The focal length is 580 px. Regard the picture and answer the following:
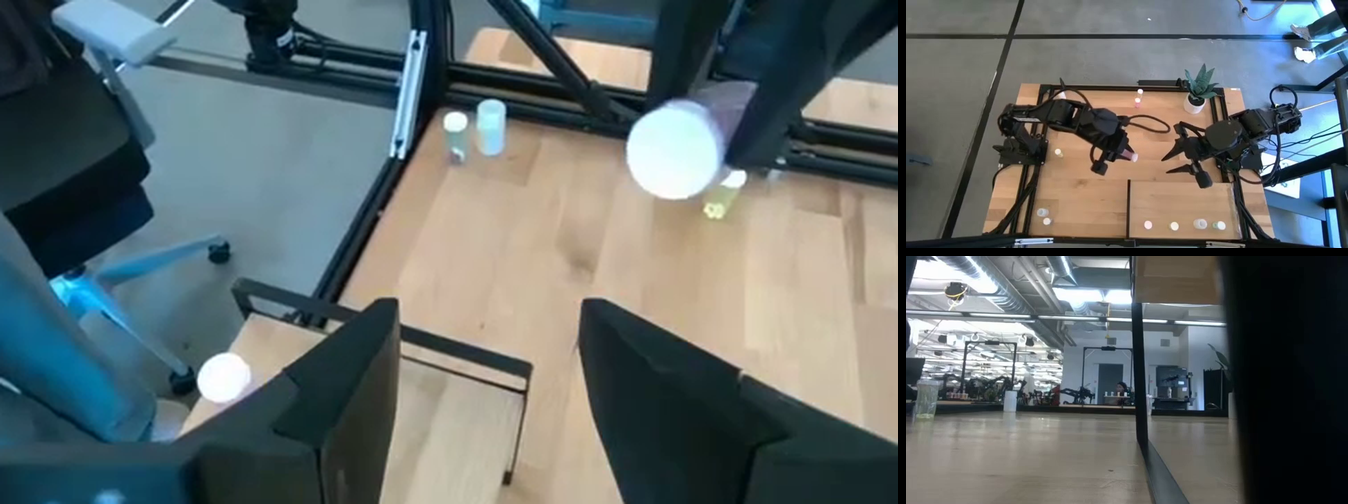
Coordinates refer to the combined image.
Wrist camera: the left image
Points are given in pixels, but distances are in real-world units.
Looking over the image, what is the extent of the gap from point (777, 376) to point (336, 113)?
1762 mm

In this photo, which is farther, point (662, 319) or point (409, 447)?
point (662, 319)

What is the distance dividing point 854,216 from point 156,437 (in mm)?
1355

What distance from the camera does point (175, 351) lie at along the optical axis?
1455mm

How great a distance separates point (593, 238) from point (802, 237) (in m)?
0.217

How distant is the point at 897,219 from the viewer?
0.617 meters

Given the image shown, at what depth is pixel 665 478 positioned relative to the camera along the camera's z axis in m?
0.076

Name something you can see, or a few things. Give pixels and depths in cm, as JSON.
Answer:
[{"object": "table", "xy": [646, 270], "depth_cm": 59.0}]

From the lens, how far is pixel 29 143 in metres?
1.024

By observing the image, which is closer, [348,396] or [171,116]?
[348,396]

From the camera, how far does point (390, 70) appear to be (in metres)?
0.793

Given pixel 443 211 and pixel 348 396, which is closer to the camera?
pixel 348 396

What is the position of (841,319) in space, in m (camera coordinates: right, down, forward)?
(0.370, 0.064, 0.549)

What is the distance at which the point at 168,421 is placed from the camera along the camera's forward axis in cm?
129.4

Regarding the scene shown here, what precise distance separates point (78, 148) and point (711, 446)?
1.200 metres

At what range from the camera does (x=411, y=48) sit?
68.7cm

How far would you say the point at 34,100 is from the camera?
3.605 ft

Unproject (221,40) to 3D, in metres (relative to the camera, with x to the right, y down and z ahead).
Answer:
(-0.964, -0.899, 2.341)
